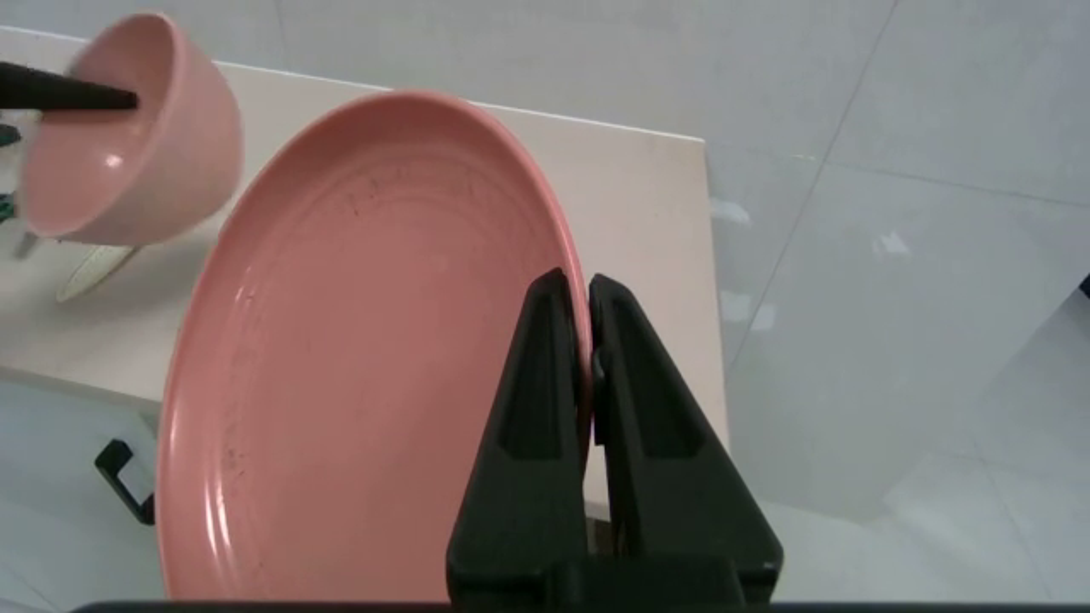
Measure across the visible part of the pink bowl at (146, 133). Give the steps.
Real span ~ 13.4 cm
Opposite edges: (45, 235), (213, 67)
Span in pixels = sqrt((213 - 45)**2 + (235 - 67)**2) = 238 px
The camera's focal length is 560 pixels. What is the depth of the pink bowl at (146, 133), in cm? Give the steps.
Depth = focal length * real span / span in pixels = 560 * 13.4 / 238 = 31.5 cm
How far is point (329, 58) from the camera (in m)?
0.808
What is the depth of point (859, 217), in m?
0.794
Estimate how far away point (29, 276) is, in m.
0.439
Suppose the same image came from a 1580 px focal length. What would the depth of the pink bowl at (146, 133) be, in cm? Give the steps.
Depth = focal length * real span / span in pixels = 1580 * 13.4 / 238 = 89.0 cm
